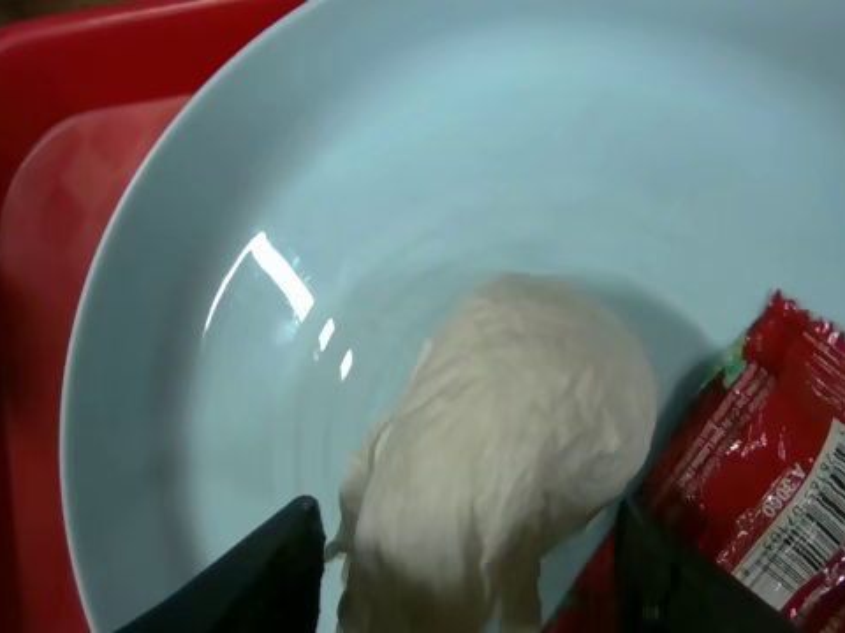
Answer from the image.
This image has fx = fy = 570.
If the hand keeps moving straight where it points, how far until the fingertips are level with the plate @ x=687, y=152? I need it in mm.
33

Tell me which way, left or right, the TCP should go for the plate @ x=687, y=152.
right

